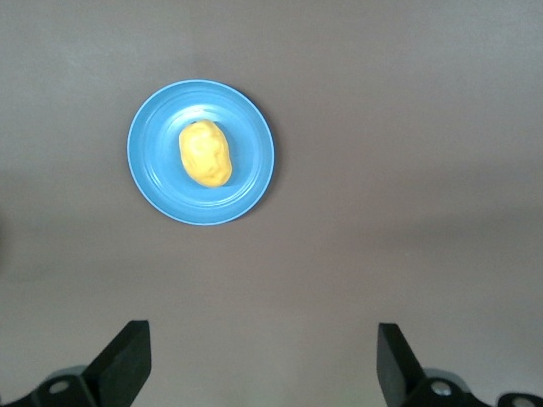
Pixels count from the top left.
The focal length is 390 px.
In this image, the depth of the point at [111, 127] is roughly 55.0 centimetres.
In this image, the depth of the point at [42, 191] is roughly 58.0 centimetres.
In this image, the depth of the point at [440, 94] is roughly 51.2 centimetres.
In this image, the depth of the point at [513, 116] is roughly 51.3 centimetres.
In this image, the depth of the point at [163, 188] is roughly 55.3 centimetres.
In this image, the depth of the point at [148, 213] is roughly 57.9 centimetres.
